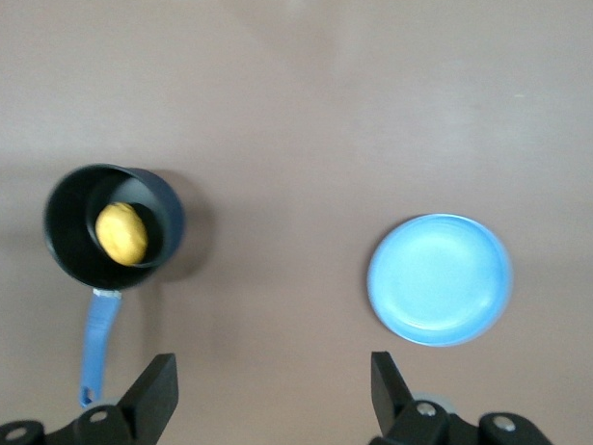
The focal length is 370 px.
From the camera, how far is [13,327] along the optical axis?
2.015 feet

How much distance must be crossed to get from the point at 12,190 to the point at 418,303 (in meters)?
0.651

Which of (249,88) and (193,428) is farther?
(193,428)

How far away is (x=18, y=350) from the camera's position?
61.9 cm

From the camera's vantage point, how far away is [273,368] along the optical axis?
59.4 centimetres

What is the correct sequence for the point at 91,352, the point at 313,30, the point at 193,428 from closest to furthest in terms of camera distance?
the point at 313,30 < the point at 91,352 < the point at 193,428

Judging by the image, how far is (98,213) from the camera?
1.892 ft

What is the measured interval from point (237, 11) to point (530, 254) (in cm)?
54.8

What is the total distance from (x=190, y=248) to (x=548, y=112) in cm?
55.0

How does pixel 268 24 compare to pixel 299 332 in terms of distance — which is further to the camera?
pixel 299 332

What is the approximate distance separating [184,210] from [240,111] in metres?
0.169

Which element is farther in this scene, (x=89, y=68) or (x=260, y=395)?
(x=260, y=395)

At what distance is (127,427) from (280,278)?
1.538ft

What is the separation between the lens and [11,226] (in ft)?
1.929

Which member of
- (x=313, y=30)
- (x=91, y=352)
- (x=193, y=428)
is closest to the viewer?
(x=313, y=30)

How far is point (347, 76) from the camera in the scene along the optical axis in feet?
1.714

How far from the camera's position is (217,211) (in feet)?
1.844

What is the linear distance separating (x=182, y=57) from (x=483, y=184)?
0.468 m

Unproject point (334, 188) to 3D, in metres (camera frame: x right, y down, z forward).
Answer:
(0.055, -0.050, 0.547)

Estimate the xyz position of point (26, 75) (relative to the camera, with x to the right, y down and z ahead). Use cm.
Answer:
(-40.0, -21.8, 55.1)

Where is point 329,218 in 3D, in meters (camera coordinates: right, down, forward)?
(0.048, -0.006, 0.554)

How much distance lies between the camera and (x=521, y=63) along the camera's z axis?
1.657 feet

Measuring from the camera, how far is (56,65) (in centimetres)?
54.6
